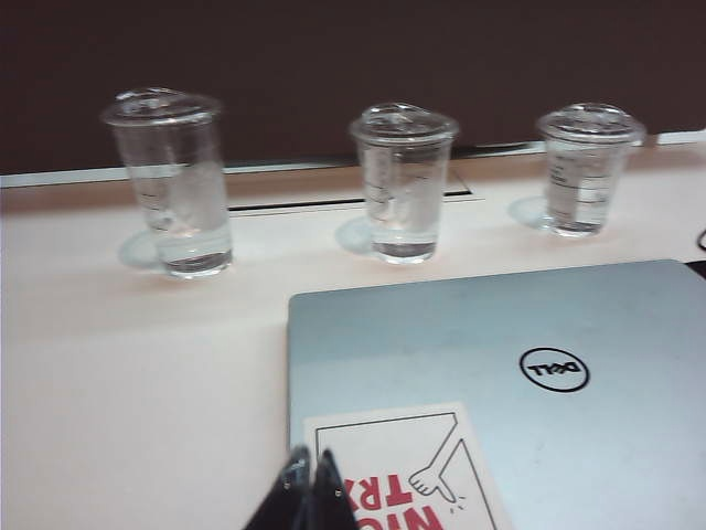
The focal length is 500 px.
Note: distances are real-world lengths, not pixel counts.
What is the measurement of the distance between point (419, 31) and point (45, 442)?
584mm

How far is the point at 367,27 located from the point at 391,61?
50 mm

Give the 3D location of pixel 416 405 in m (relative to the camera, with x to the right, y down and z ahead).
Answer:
(0.031, 0.080, 0.289)

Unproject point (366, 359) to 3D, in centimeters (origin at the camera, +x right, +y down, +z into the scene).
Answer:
(0.3, 6.1, 32.5)

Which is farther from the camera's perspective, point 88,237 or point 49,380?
point 88,237

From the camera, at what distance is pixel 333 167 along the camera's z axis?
0.72m

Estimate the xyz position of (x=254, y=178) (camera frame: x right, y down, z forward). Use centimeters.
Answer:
(-15.0, -12.2, 69.4)

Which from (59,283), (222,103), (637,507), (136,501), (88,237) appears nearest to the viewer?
(637,507)

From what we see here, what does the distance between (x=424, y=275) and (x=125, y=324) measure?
0.831ft

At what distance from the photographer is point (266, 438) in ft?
0.97

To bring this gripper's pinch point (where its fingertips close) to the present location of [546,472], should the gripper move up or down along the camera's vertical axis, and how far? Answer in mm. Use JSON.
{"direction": "down", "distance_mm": 64}

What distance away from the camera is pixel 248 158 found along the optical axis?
69.8cm

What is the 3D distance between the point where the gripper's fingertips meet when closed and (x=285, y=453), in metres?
0.21

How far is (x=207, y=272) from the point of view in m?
0.46

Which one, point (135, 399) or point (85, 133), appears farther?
point (85, 133)

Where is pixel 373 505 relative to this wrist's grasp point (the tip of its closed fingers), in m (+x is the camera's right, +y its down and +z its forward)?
(0.014, 0.074, 0.141)

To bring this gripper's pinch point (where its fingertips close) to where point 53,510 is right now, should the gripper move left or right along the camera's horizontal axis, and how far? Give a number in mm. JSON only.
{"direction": "left", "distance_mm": 151}

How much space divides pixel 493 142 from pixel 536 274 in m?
0.37

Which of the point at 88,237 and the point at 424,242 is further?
the point at 88,237

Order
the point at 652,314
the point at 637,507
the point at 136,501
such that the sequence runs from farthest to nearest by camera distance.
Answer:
the point at 652,314, the point at 136,501, the point at 637,507

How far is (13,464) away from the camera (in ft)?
0.94

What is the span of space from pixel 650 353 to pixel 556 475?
124 mm

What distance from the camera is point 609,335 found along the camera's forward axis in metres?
0.34

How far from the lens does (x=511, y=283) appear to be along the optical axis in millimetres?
397

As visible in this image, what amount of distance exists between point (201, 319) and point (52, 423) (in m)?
0.12

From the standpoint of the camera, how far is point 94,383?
34.2cm

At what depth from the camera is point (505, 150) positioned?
753 mm
